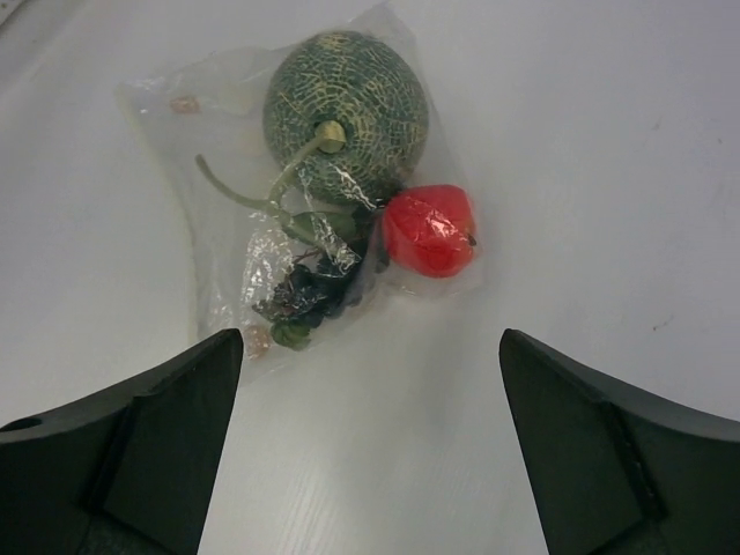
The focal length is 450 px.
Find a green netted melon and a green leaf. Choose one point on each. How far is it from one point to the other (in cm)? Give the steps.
Green netted melon: pixel (345, 78), depth ≈ 28.6 cm
Green leaf: pixel (319, 226), depth ≈ 32.5 cm
Gap across the image ≈ 9.1 cm
Depth gap = 32.5 - 28.6 = 3.9 cm
Straight-line distance = √(gap across the image² + depth gap²) = √(9.1² + 3.9²) = 9.9 cm
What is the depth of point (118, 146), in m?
0.39
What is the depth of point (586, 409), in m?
0.09
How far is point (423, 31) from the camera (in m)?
0.43
